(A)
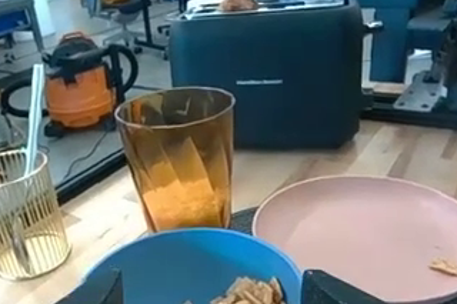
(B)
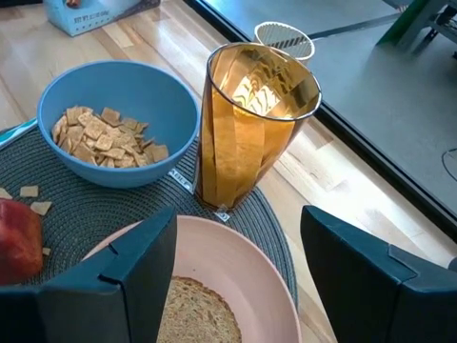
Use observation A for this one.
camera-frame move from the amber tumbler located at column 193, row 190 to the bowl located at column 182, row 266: 0.8 cm to the left, 5.8 cm down and 1.3 cm forward
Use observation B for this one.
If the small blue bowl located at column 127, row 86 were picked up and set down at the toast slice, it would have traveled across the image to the right.
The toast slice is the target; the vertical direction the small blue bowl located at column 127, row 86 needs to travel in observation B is down.
